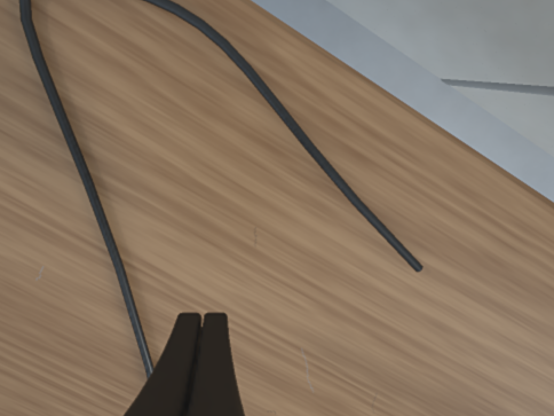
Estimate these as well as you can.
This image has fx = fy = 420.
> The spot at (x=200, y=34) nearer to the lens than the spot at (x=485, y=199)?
Yes.
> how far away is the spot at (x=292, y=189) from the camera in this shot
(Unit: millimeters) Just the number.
140
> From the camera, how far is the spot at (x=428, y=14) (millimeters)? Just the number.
551
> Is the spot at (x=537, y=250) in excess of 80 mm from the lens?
Yes.
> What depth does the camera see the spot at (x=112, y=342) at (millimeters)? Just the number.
154
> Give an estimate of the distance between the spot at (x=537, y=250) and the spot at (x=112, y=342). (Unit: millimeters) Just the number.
154
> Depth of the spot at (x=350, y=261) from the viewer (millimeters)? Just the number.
150
